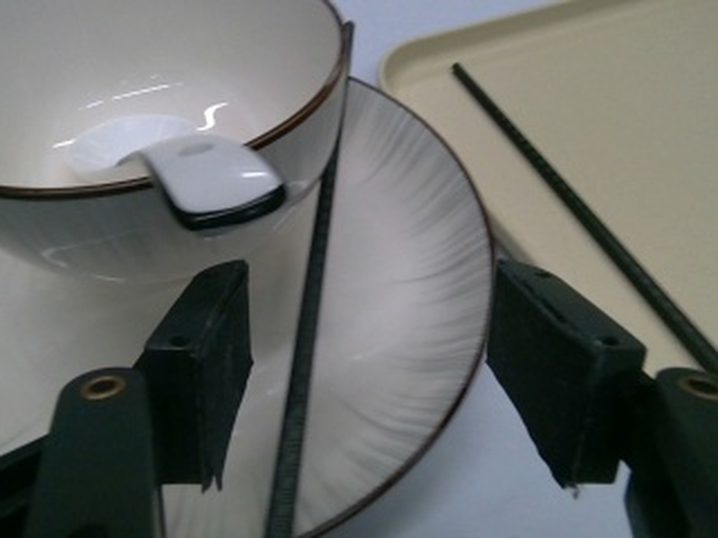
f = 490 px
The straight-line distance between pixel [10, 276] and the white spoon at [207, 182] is 4.9 inches.
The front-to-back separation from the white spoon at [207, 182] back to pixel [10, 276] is 3.2 inches.
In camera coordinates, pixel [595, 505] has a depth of 5.2 inches.
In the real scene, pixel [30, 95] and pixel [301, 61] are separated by 3.4 inches, point to point.
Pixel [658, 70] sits 10.1 inches from the camera.
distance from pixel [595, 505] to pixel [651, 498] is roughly 3.1 inches
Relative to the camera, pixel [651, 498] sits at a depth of 2.5 inches.
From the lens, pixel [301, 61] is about 6.0 inches away.
